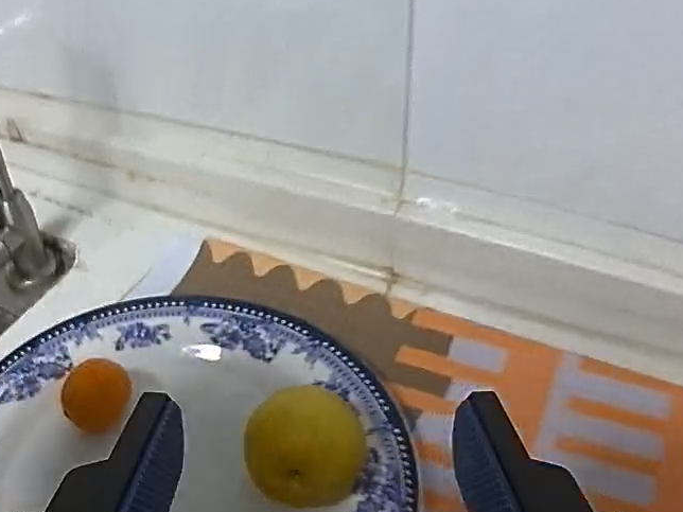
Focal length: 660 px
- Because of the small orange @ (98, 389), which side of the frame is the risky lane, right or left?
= left
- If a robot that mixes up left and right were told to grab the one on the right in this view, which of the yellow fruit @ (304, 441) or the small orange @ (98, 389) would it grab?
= the small orange
